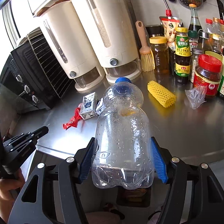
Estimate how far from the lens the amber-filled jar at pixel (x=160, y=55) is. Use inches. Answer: Around 11.4 inches.
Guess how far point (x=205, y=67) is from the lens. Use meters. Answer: Somewhere near 0.161 meters.
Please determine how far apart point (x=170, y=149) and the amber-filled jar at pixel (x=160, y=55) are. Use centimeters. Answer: The distance is about 29.2 centimeters.
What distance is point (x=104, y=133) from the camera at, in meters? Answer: Roughly 0.106 meters.
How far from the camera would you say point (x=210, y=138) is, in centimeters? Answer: It's roughly 15.1 centimeters from the lens.
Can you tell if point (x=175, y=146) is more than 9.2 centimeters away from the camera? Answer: Yes.
